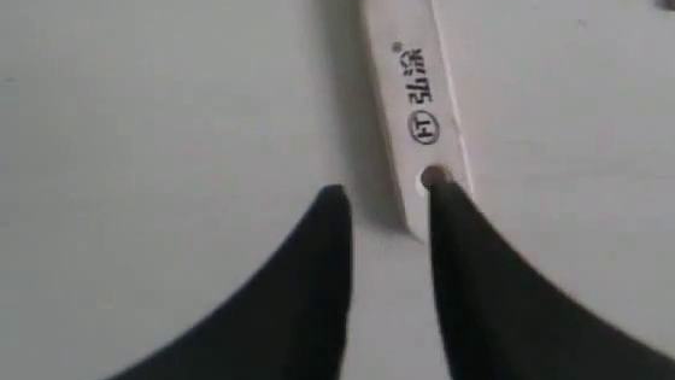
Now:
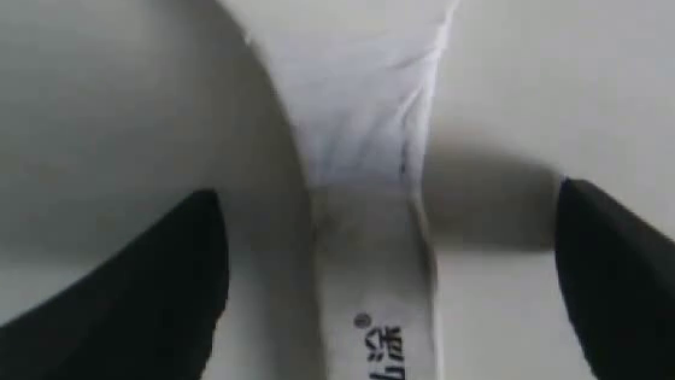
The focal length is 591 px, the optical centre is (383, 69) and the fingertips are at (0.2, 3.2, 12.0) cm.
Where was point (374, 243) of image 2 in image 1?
out of view
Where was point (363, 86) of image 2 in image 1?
out of view
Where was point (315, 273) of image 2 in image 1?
[364, 20]
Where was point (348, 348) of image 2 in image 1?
[391, 67]
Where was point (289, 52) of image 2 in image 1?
out of view
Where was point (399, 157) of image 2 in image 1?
out of view
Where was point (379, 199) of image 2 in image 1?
out of view
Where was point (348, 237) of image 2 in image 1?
out of view
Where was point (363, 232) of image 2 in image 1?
out of view
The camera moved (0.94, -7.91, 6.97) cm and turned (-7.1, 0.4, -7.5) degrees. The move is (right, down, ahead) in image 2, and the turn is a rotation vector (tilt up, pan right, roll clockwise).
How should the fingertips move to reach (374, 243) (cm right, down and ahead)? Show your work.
Same point in image 1: out of view, so can't triangulate
Depth ≈ 11.2 cm
Right of the camera = (x - centre x) * depth / focal length = (374 - 383) * 11.2 / 591 = -0.2 cm
Down from the camera = (y - centre y) * depth / focal length = (243 - 69) * 11.2 / 591 = 3.3 cm
Offset = (right, down, depth) - fingertips = (-0.2, 3.3, 11.2) - (0.2, 3.2, 12.0) = (-0.4, 0.1, -0.8) cm
If I closed now, would that point be between the fingertips? yes
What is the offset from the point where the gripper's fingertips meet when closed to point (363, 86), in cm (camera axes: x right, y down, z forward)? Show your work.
Same point in image 1: out of view, so can't triangulate
Depth ≈ 10.2 cm
Right of the camera = (x - centre x) * depth / focal length = (363 - 383) * 10.2 / 591 = -0.3 cm
Down from the camera = (y - centre y) * depth / focal length = (86 - 69) * 10.2 / 591 = 0.3 cm
Offset = (right, down, depth) - fingertips = (-0.3, 0.3, 10.2) - (0.2, 3.2, 12.0) = (-0.5, -2.9, -1.8) cm
If I closed now, would that point be between the fingertips? no
